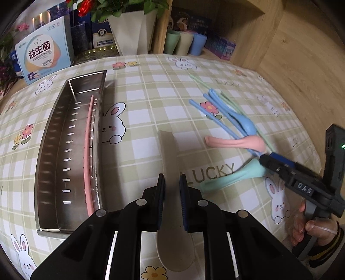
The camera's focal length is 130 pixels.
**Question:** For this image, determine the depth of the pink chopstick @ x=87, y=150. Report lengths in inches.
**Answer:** Looks like 6.4 in.

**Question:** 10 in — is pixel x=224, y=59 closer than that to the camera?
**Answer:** nope

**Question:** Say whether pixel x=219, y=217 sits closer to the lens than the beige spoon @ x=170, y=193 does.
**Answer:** yep

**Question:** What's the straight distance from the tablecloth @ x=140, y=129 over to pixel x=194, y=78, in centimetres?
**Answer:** Roughly 22.1 cm.

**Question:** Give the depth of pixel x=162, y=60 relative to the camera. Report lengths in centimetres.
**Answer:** About 35.9 cm from the camera.

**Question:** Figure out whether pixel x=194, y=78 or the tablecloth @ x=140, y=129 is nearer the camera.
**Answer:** Pretty sure it's the tablecloth @ x=140, y=129.

